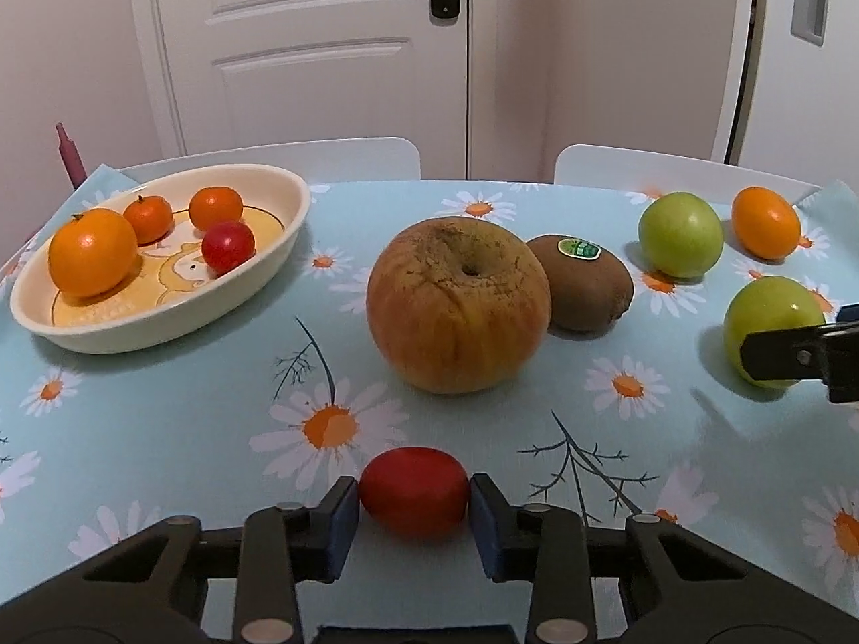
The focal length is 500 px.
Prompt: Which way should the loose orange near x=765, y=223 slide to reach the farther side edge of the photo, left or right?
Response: Left.

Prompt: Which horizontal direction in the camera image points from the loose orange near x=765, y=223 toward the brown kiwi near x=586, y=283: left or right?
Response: Left.

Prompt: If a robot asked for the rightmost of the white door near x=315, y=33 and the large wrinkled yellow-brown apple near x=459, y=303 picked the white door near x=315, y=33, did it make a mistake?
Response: Yes.

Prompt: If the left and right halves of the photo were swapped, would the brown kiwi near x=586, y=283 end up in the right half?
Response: No.

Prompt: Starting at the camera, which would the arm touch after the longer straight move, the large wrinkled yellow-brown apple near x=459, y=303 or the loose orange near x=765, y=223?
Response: The loose orange.

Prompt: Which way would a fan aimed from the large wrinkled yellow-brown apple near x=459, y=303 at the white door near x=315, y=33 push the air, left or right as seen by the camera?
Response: Left.

